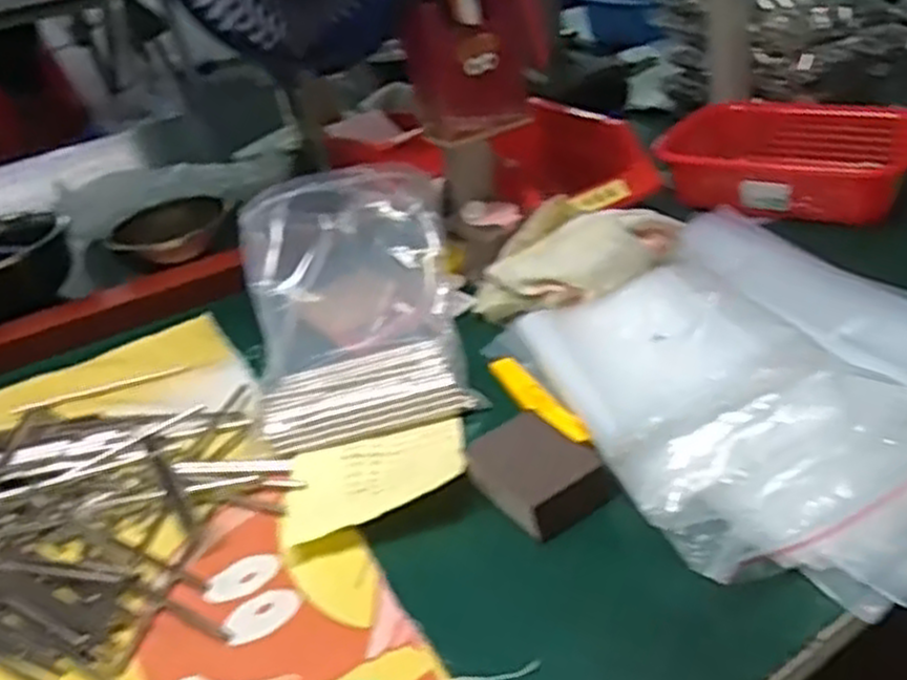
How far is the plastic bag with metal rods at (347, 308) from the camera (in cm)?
58.6
